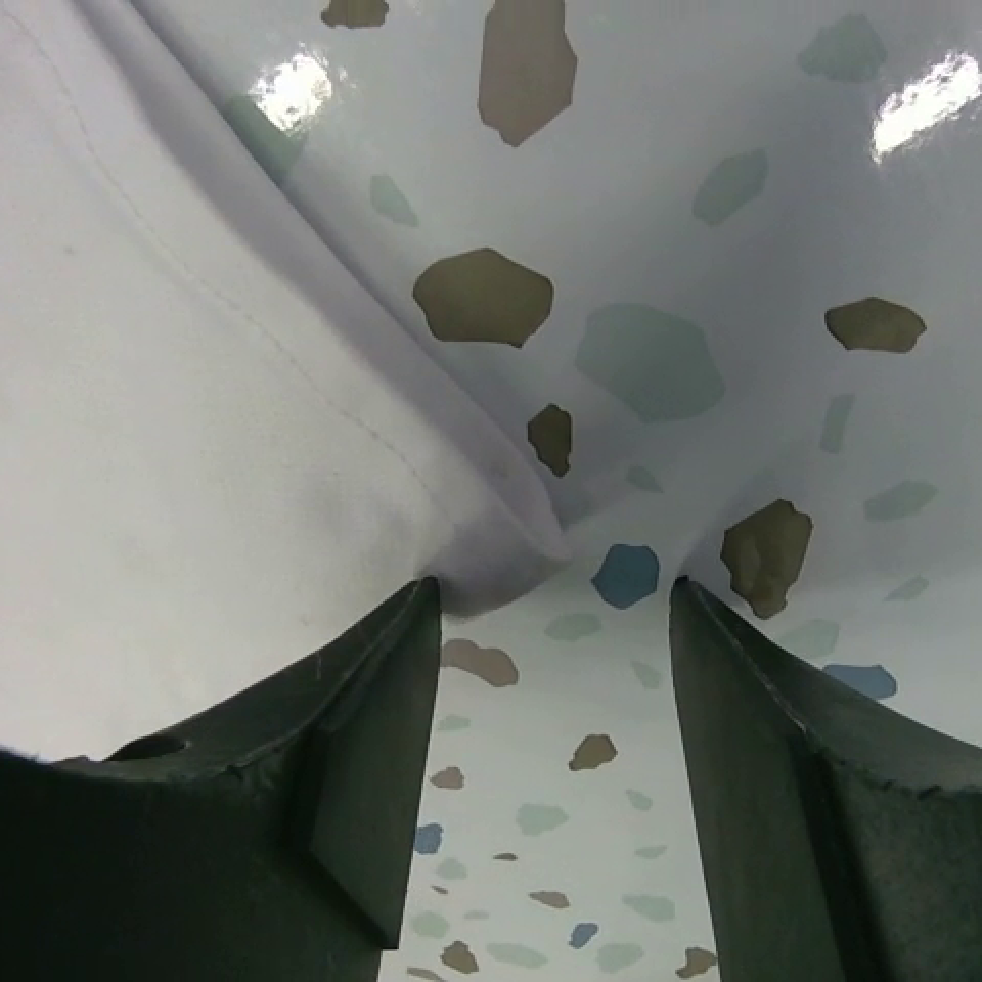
For this image, determine the depth of the white cloth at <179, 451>.
A) 0.15 metres B) 0.09 metres
Answer:
A
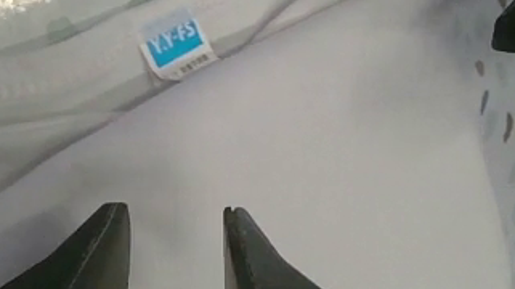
For this image, determine the depth of the white cloth at <336, 126>.
A) 0.52 metres B) 1.05 metres C) 0.26 metres D) 2.13 metres
Answer:
C
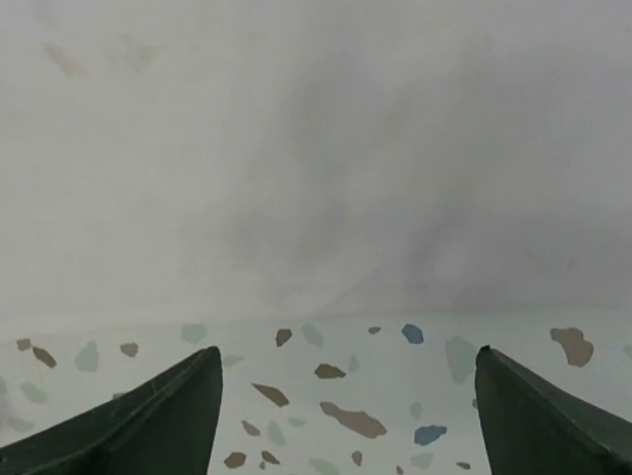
For this image, determine the depth of the white cloth at <156, 135>.
A) 0.21 metres B) 0.12 metres
Answer:
A
